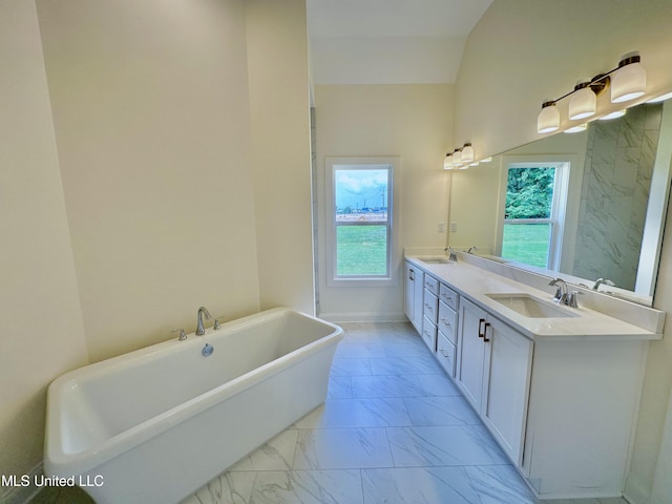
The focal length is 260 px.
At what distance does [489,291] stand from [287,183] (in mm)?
1784

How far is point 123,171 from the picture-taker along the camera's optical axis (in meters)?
1.63

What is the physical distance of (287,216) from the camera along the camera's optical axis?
2258 mm

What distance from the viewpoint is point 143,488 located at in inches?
44.8

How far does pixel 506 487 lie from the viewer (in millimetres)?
1379

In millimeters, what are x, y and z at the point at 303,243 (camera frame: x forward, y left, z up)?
(2299, 280, 78)

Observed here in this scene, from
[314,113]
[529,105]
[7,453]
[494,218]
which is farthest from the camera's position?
[314,113]

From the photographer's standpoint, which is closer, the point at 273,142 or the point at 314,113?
the point at 273,142

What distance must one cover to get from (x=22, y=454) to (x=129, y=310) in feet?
2.54

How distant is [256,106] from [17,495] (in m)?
2.64

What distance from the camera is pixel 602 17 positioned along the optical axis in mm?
1431

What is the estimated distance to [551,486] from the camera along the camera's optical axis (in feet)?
4.33

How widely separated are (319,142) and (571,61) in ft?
7.53

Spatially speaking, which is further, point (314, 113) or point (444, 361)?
point (314, 113)

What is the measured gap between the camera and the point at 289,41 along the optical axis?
206cm

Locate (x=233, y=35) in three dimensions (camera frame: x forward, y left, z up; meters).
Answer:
(1.99, 0.77, 1.64)

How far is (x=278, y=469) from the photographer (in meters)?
1.48

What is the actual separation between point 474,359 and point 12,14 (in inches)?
124

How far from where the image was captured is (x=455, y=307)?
80.5 inches

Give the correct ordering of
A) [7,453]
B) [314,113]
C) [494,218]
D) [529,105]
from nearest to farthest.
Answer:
[7,453] < [529,105] < [494,218] < [314,113]

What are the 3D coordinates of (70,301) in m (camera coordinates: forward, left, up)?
(1.54, 1.55, -0.29)

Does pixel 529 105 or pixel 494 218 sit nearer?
pixel 529 105

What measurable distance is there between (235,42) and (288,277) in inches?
74.1
